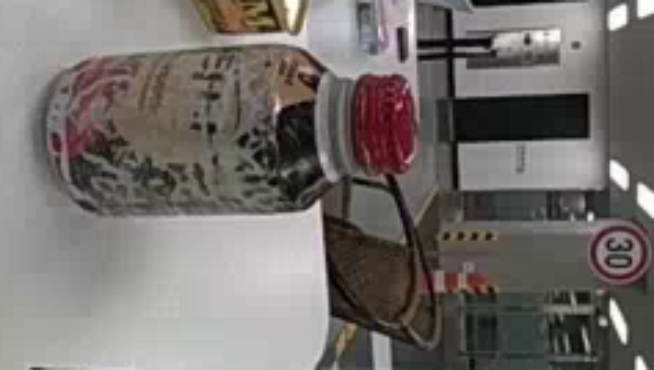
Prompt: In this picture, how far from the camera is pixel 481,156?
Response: 9.55m.

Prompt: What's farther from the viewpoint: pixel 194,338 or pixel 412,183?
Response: Pixel 412,183.

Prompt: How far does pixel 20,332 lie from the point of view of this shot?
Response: 0.23m.

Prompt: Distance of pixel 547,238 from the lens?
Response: 6.19m.

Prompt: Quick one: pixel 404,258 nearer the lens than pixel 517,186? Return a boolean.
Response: True

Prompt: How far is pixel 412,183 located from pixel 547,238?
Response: 1.59m.

